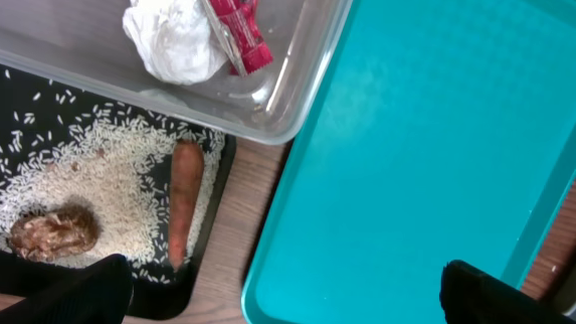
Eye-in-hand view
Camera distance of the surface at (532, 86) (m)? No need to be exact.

0.33 m

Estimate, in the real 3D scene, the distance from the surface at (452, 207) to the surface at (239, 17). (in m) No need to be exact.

0.29 m

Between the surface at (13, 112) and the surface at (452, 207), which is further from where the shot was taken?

the surface at (452, 207)

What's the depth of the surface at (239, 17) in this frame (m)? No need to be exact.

0.24 m

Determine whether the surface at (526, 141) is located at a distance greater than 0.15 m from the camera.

yep

